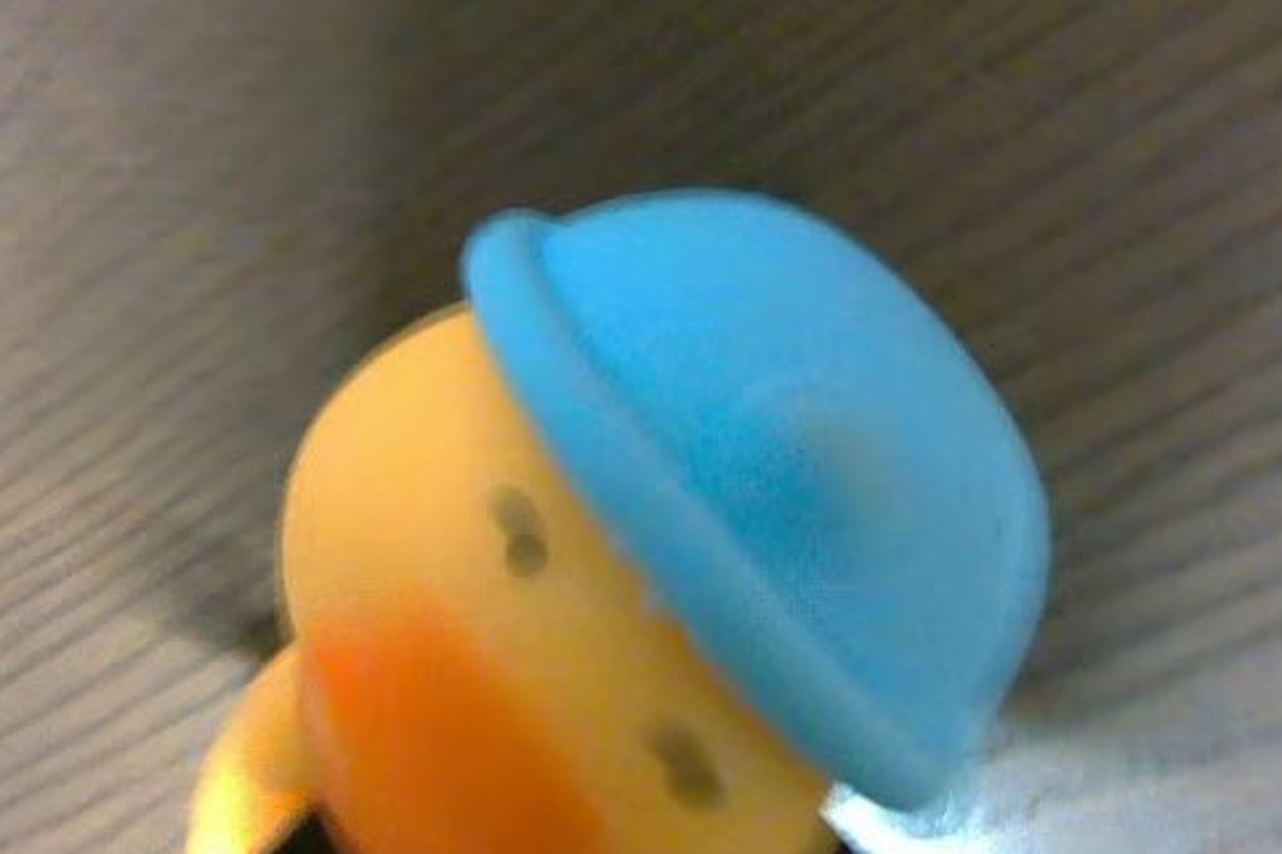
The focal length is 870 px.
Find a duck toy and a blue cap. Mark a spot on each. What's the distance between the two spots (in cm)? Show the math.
Duck toy: pixel (663, 557), depth ≈ 7.1 cm
Blue cap: pixel (769, 416), depth ≈ 7.8 cm
Difference across the image ≈ 1.6 cm
Depth difference = 7.8 - 7.1 = 0.7 cm
Straight-line distance = sqrt(difference across the image^2 + depth difference^2) = sqrt(1.6^2 + 0.7^2) = 1.7 cm
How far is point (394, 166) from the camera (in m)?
0.096
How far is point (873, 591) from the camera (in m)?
0.079
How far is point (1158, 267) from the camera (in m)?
0.084
